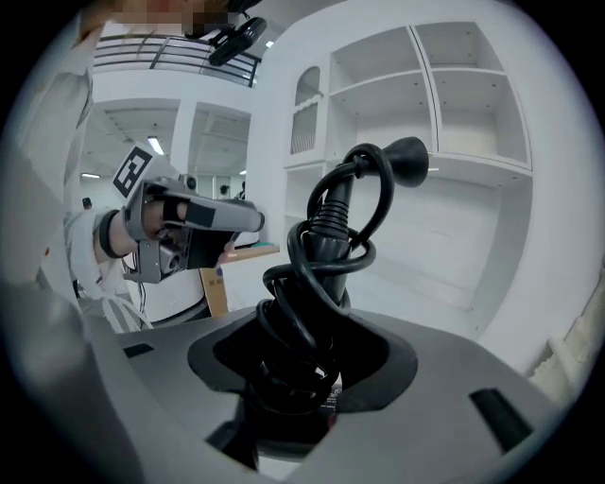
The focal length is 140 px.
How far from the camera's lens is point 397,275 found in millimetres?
597

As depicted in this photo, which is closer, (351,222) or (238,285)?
(238,285)

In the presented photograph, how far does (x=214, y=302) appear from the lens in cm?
87.9

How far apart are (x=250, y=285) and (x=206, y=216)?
18.14 inches

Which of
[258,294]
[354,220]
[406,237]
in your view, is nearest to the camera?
[258,294]

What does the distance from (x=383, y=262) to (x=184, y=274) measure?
1241 millimetres

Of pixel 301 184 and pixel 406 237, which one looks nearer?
pixel 406 237

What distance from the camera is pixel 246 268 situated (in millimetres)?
645

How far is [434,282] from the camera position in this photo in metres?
0.47

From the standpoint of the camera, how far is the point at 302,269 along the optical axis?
7.9cm

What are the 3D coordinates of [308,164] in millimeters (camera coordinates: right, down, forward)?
(23, -347, 615)

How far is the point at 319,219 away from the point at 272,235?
1.43 meters

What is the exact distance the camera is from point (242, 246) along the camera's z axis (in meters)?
1.26

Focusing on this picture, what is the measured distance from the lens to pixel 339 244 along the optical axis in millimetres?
89

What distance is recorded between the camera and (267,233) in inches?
61.04

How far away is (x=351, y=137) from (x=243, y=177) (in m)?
6.02

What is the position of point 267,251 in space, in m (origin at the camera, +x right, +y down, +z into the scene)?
(-0.270, 0.090, 1.065)

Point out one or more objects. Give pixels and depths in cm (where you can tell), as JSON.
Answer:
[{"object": "white shelf cabinet", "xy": [455, 124]}, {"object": "handle", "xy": [325, 247], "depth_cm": 8.8}]
